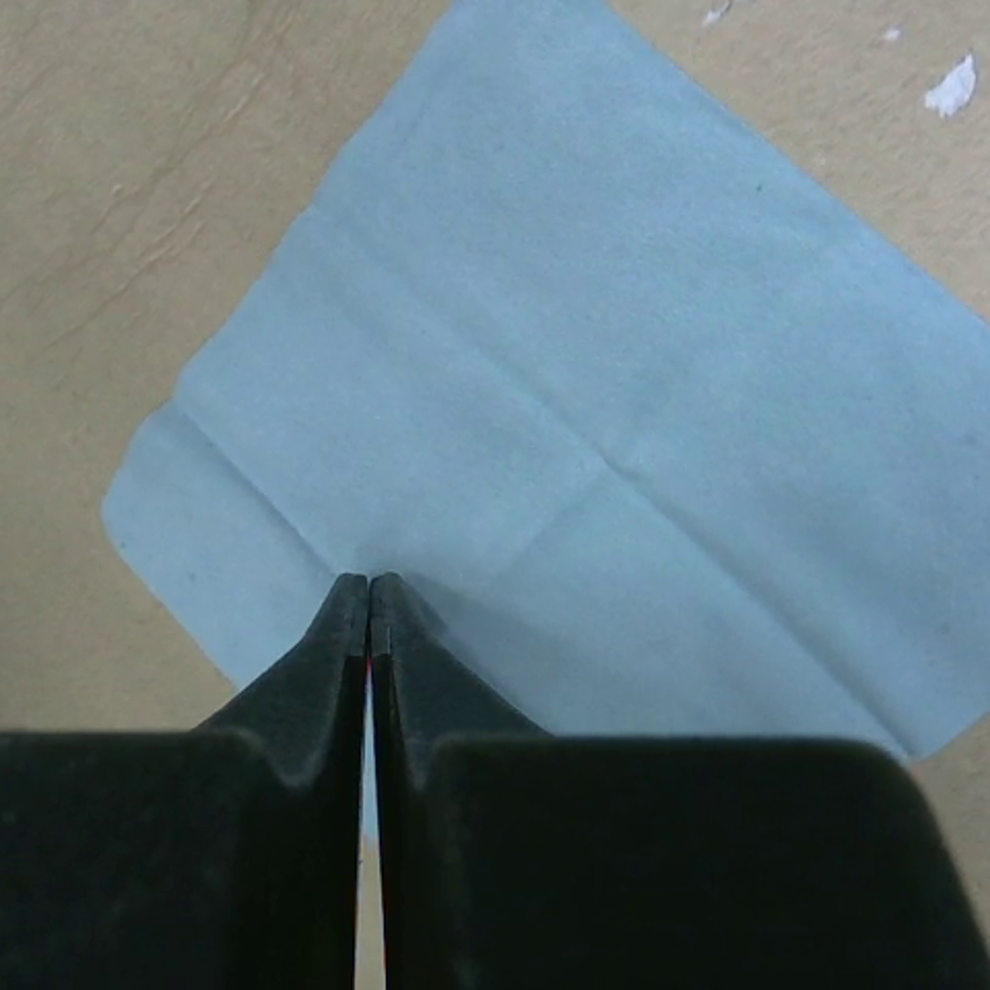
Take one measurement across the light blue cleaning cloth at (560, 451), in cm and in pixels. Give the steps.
Physical size: about 13.7 cm
Opposite edges: (284, 242), (943, 742)
Apparent size = sqrt((943 - 284)^2 + (742 - 242)^2) = 827 px
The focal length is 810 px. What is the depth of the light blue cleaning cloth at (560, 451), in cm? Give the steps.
Depth = focal length * physical size / apparent size = 810 * 13.7 / 827 = 13.4 cm
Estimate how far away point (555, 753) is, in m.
0.03
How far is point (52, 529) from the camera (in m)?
0.18
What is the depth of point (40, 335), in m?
0.17
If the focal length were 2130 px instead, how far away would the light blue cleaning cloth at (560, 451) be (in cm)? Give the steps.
Depth = focal length * physical size / apparent size = 2130 * 13.7 / 827 = 35.3 cm
